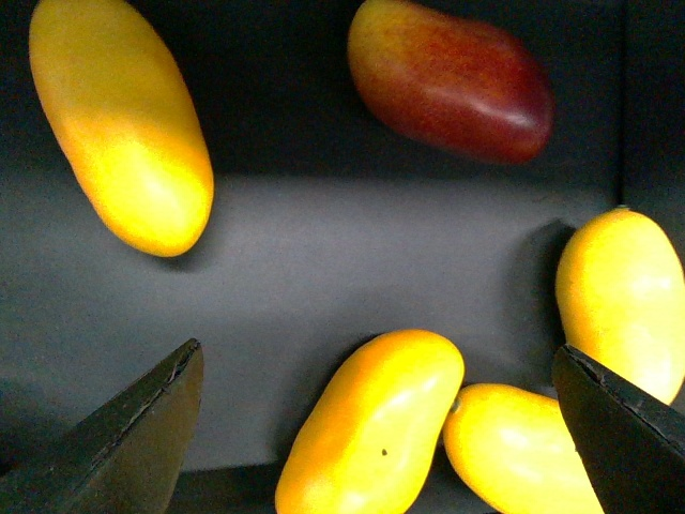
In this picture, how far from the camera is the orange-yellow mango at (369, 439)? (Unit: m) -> It's 0.178 meters away.
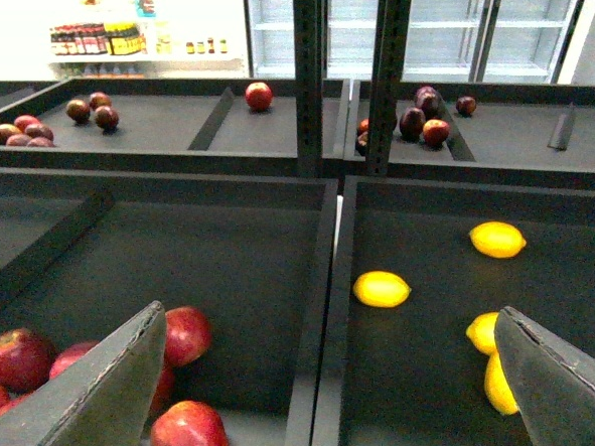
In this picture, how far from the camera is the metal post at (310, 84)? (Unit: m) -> It's 0.808 meters away.
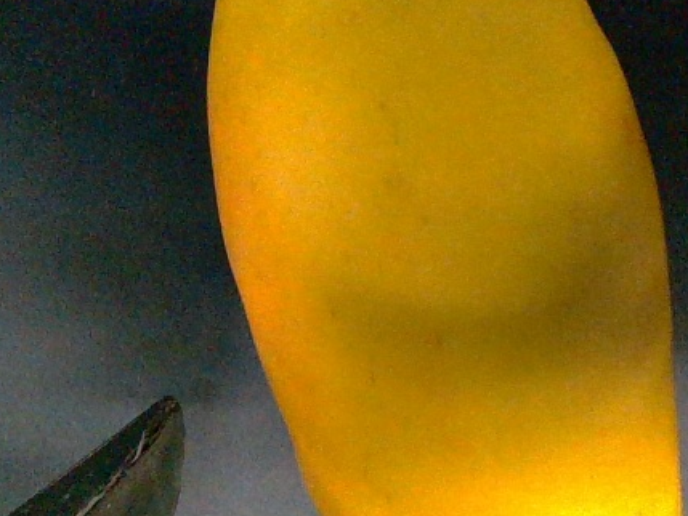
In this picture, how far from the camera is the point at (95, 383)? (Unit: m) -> It's 0.124 meters away.
